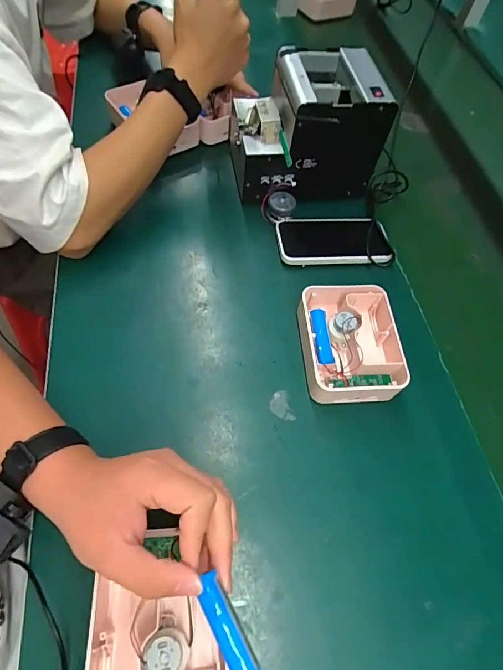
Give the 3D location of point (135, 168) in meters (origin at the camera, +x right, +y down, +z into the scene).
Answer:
(-0.132, -0.191, 0.468)

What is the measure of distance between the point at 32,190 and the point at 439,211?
0.54 meters

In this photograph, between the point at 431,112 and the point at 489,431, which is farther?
the point at 431,112

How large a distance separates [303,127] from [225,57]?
0.13 meters

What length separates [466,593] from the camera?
0.36 m

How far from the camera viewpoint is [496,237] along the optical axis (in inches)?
23.83

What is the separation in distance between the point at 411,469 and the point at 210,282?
0.31 meters

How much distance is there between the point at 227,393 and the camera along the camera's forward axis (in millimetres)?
432

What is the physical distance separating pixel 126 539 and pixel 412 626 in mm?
254

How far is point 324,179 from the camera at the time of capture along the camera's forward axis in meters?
0.56

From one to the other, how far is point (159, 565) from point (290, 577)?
147 millimetres

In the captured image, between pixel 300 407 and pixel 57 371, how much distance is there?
0.27 m

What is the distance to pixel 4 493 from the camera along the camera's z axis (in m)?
0.30

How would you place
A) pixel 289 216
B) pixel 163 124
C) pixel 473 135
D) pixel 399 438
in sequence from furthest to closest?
pixel 473 135
pixel 289 216
pixel 163 124
pixel 399 438

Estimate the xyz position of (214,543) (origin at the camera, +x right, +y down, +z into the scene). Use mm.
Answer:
(-26, 145, 284)

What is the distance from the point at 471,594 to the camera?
0.36 m

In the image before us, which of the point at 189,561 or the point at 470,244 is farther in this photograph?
the point at 470,244

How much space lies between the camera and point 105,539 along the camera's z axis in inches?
10.97

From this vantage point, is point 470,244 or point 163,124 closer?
point 163,124

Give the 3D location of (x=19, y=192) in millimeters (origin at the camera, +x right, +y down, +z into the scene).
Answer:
(-235, -144, 413)

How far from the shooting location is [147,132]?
1.577 ft

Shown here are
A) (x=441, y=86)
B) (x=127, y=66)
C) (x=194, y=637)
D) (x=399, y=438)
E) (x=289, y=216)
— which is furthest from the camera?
(x=441, y=86)

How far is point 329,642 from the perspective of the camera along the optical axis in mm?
333
